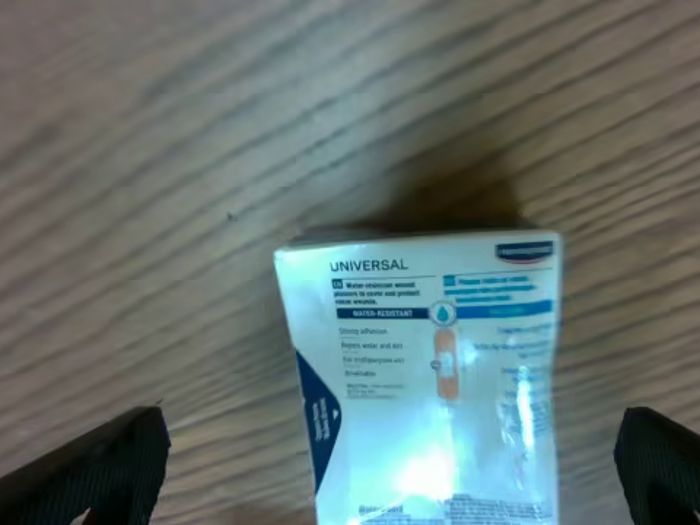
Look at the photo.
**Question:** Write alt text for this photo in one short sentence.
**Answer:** A white and blue box of bandages lies on a wood-grain surface between two dark gripper fingers.

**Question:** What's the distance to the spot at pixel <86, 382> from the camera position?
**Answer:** 0.192 m

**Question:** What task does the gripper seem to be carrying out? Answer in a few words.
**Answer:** Reaching to grasp a box

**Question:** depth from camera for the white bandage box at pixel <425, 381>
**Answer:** 0.138 m

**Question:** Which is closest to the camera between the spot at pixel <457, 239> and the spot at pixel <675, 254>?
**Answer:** the spot at pixel <457, 239>

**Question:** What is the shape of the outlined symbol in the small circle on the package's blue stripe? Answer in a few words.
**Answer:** A water drop

